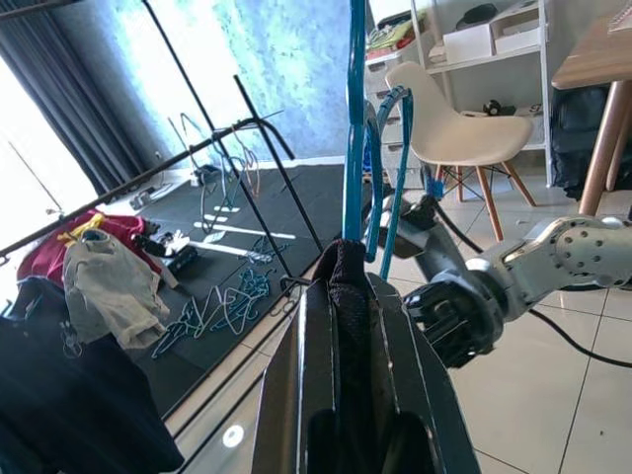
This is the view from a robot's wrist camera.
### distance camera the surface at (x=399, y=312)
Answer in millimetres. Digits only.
84

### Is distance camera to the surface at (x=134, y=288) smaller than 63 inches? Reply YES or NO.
YES

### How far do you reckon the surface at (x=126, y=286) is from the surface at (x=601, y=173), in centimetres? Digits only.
124.0

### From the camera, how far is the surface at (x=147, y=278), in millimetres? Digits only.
1102

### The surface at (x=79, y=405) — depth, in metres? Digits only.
0.856

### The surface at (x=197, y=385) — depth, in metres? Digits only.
1.452

